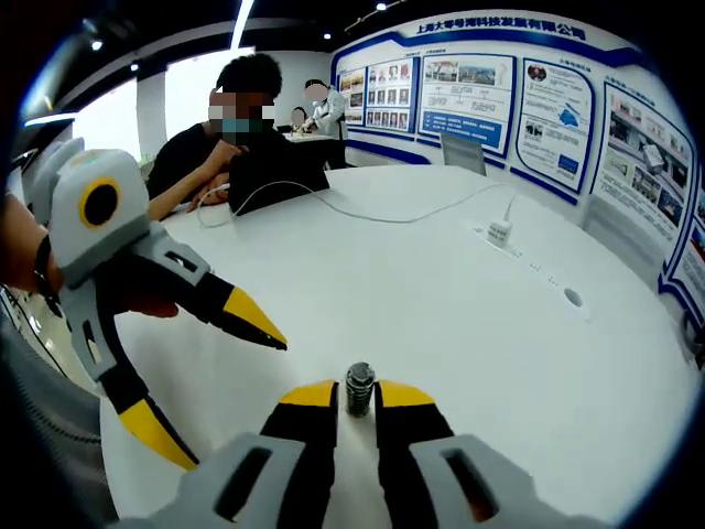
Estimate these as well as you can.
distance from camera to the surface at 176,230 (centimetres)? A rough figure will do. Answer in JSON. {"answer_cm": 35}
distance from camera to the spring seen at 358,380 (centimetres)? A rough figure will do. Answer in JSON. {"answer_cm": 11}
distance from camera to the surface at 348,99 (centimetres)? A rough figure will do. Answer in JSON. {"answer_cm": 324}
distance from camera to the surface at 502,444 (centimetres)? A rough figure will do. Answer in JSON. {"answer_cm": 11}
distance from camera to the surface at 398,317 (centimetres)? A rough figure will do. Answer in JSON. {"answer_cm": 21}
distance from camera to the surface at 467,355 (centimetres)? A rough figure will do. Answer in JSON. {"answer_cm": 18}
